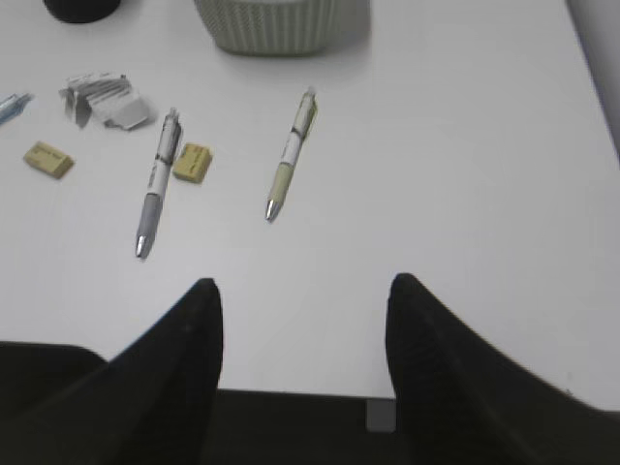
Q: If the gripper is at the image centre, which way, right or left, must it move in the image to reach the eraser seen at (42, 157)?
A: Left
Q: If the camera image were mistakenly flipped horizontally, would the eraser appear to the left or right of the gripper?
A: Right
